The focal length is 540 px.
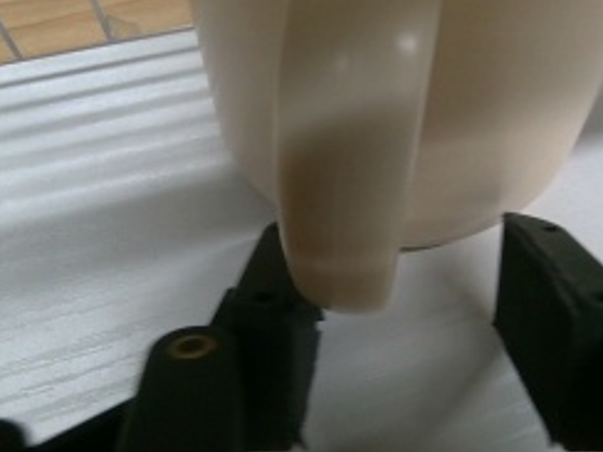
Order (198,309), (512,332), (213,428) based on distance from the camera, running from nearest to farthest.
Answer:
(213,428) < (512,332) < (198,309)

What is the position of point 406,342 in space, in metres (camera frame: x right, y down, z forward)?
(0.021, 0.023, 0.105)

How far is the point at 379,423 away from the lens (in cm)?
9.9

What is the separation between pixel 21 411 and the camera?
10.5cm

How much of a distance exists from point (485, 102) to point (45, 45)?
0.510 ft

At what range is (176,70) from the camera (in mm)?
145

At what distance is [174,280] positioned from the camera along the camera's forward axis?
11.6cm

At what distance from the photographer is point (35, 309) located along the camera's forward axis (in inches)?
4.53

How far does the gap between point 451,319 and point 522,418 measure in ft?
0.067

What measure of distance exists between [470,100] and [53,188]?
10.1cm

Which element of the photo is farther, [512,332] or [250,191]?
[250,191]

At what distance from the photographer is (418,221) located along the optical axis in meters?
0.089

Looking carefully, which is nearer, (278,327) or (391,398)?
(278,327)

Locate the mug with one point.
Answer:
(413, 67)

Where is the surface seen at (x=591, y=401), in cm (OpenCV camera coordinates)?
(4.0, 2.4, 6.9)

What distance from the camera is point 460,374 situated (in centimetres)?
9.1

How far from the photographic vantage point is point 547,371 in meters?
0.073

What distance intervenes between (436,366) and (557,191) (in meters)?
0.052
